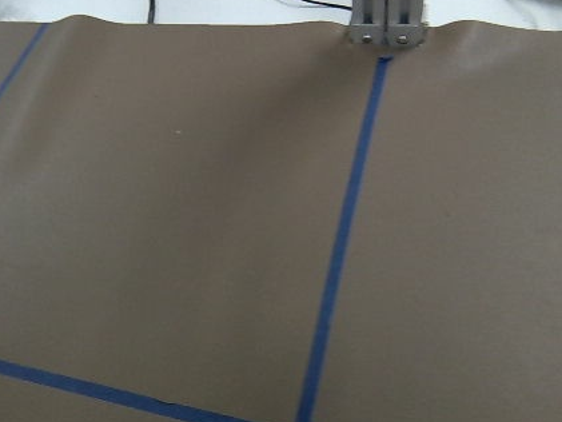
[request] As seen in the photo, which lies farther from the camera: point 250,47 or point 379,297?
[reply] point 250,47
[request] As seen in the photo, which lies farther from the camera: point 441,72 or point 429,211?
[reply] point 441,72
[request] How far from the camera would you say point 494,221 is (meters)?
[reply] 0.467
